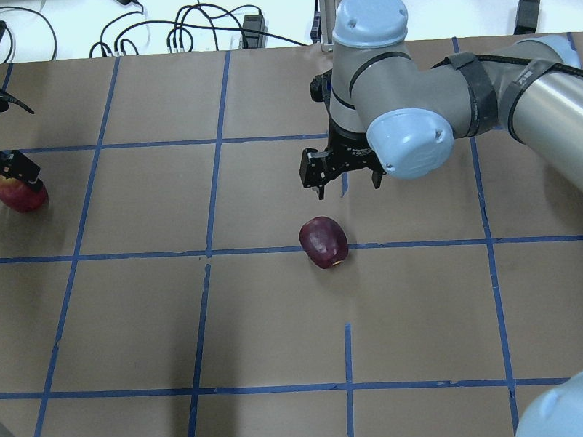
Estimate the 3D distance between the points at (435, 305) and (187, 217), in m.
0.469
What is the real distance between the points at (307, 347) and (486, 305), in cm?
29.9
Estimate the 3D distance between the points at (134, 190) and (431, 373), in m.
0.631
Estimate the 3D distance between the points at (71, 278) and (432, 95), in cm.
70.7
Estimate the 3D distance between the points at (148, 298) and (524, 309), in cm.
62.7
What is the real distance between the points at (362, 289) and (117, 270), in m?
0.431
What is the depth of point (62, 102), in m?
1.055
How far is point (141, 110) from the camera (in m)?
1.037
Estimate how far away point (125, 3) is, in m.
1.292
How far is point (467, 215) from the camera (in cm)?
89.9
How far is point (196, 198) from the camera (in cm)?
94.4
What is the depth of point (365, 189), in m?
0.930
